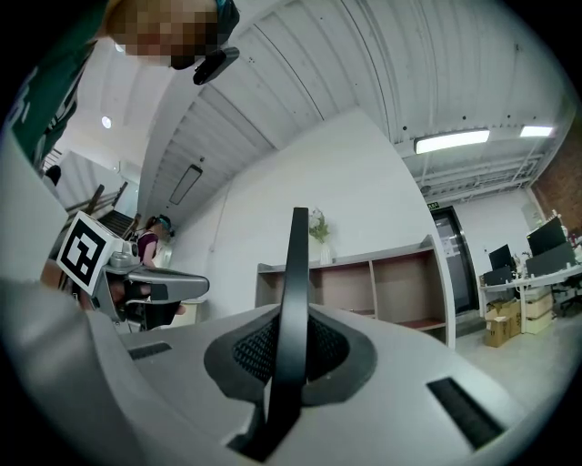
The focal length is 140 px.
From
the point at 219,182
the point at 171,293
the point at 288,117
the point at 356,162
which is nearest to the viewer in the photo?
the point at 171,293

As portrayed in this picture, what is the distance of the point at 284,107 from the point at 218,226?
1.679 meters

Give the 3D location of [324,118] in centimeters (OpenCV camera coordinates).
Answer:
(37.2, -136.4, 136.9)

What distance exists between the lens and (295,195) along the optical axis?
1.094m

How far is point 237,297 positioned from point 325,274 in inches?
30.24

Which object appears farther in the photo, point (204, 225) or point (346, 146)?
point (204, 225)

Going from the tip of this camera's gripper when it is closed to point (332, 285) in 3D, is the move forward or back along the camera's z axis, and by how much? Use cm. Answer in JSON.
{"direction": "forward", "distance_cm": 57.7}

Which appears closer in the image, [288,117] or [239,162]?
[288,117]

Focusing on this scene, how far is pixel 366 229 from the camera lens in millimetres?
686

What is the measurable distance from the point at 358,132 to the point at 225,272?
181.2cm

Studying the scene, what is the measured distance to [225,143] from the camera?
5.252ft

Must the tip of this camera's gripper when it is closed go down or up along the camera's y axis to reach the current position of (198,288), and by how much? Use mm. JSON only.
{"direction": "down", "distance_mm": 22}

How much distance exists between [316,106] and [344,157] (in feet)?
2.985

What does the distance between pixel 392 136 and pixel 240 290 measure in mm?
2609

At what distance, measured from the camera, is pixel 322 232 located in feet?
2.391

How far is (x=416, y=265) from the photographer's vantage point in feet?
1.606

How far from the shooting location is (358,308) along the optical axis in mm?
568

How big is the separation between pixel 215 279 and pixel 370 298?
142.8 cm

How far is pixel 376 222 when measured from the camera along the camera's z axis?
2.204 ft

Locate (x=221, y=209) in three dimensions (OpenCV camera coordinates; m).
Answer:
(-1.052, -0.313, 1.855)

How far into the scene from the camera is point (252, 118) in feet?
3.804

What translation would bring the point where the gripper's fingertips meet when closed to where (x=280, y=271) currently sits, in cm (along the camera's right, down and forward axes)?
(-6.7, 17.9, 65.7)

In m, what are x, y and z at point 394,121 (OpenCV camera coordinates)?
(1.309, -1.427, 1.251)

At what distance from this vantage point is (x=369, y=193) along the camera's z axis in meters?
0.751

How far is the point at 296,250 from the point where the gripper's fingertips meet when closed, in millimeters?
39

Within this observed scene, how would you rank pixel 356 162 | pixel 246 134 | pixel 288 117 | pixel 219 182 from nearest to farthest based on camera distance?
pixel 356 162 → pixel 288 117 → pixel 246 134 → pixel 219 182

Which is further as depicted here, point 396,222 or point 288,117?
point 288,117
